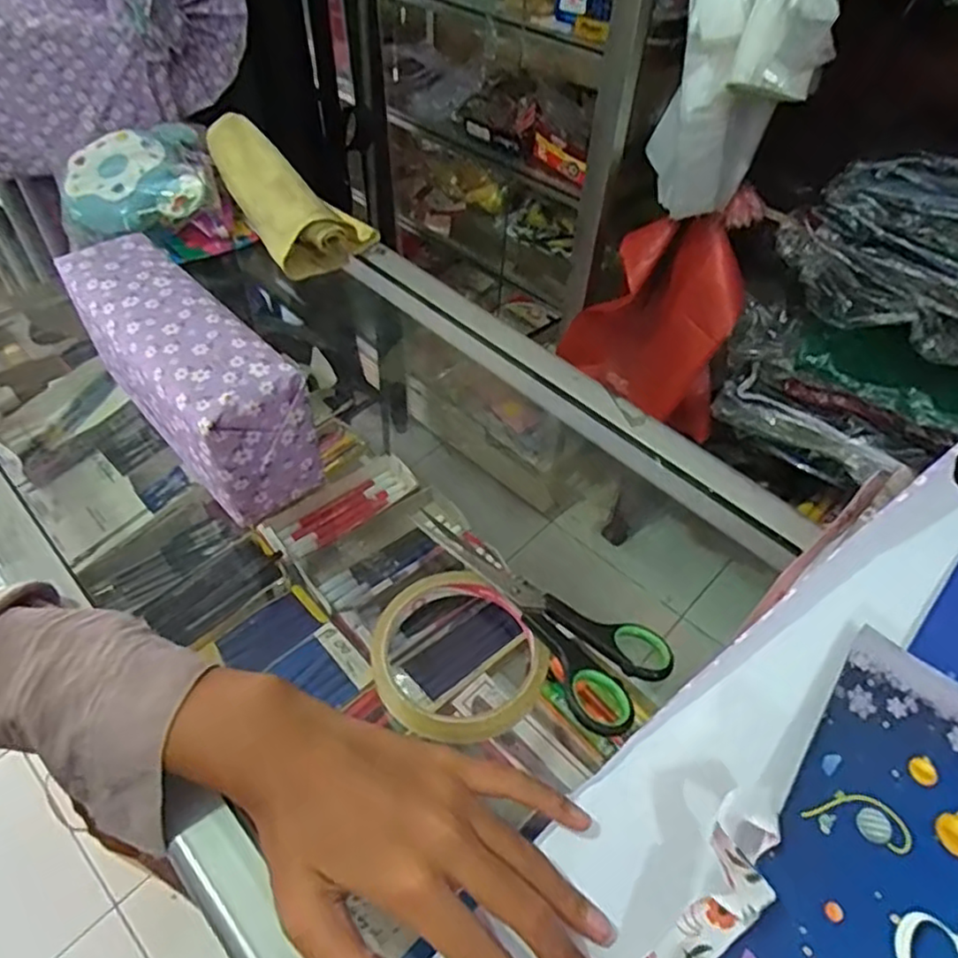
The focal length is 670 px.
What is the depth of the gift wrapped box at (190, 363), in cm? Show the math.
Opposite edges: (101, 241), (302, 496)
Real span across the view ≈ 20.1 cm
Apparent span = √((302 - 101)² + (496 - 241)²) = 325 px
Depth = focal length · real span / apparent span = 670 · 20.1 / 325 = 41.4 cm
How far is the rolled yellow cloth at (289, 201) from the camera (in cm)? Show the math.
Opposite edges: (210, 125), (359, 255)
Real span across the view ≈ 17.2 cm
Apparent span = √((359 - 210)² + (255 - 125)²) = 198 px
Depth = focal length · real span / apparent span = 670 · 17.2 / 198 = 58.2 cm
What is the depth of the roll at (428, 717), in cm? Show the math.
Opposite edges: (369, 655), (550, 655)
Real span across the view ≈ 9.3 cm
Apparent span = 550 - 369 = 181 px
Depth = focal length · real span / apparent span = 670 · 9.3 / 181 = 34.4 cm
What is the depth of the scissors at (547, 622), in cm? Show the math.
Opposite edges: (419, 525), (673, 664)
Real span across the view ≈ 15.6 cm
Apparent span = √((673 - 419)² + (664 - 525)²) = 290 px
Depth = focal length · real span / apparent span = 670 · 15.6 / 290 = 36.0 cm
